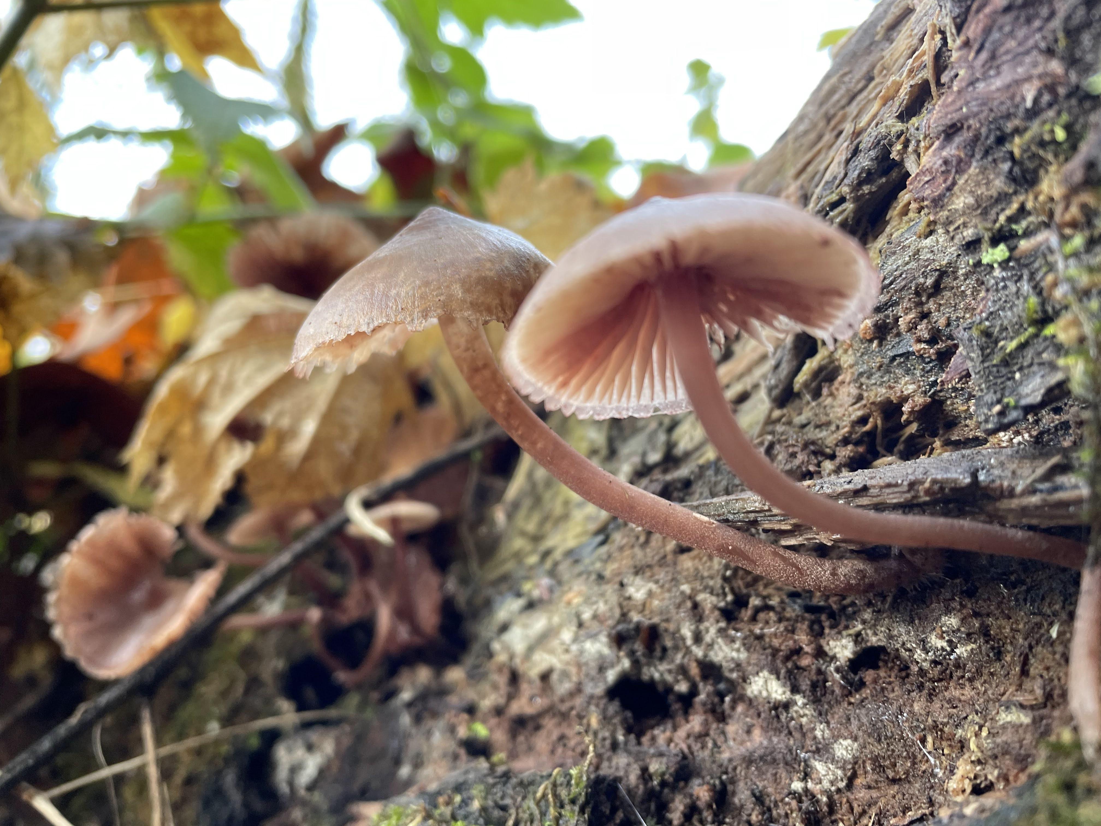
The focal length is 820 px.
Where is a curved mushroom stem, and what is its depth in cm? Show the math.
Location: (644, 501)
Endpoints: (439, 323), (892, 587)
Span in the image = sqrt((892 - 439)^2 + (587 - 323)^2) = 524 px
Actual span: about 3.7 cm
Depth = focal length * actual span / span in the image = 820 * 3.7 / 524 = 5.8 cm
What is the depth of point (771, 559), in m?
0.055
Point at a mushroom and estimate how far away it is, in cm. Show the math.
Location: (494, 291)
Endpoints: (358, 264), (864, 590)
Span in the image = sqrt((864 - 358)^2 + (590 - 264)^2) = 602 px
Actual span: about 4.2 cm
Depth = focal length * actual span / span in the image = 820 * 4.2 / 602 = 5.7 cm
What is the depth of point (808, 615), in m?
0.060
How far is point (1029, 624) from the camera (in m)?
0.049
